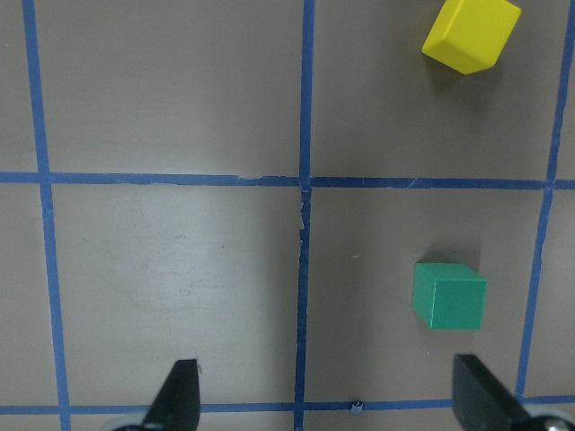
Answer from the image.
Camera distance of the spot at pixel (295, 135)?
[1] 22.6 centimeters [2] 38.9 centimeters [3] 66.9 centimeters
[2]
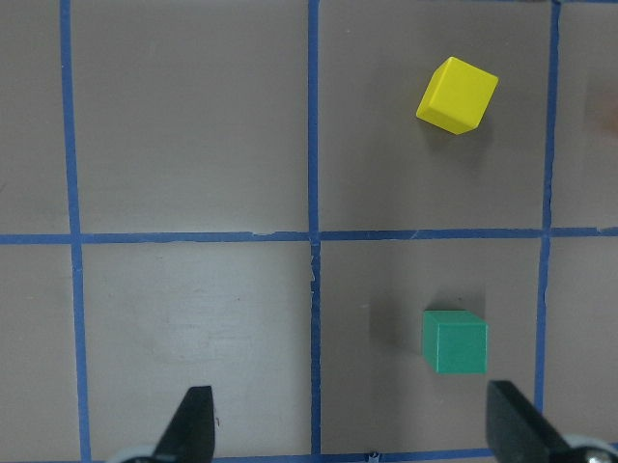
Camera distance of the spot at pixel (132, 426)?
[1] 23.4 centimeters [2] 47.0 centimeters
[2]
